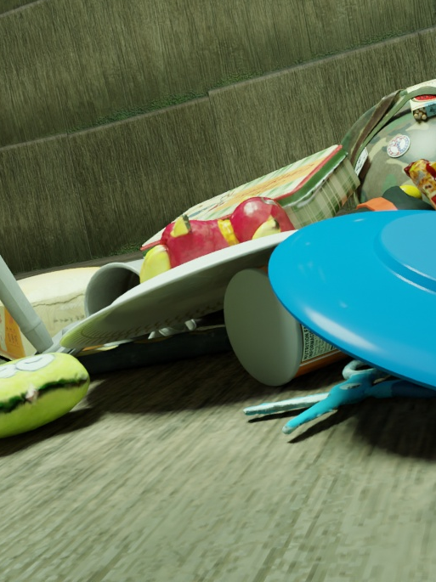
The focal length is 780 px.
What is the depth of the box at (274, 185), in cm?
75.7
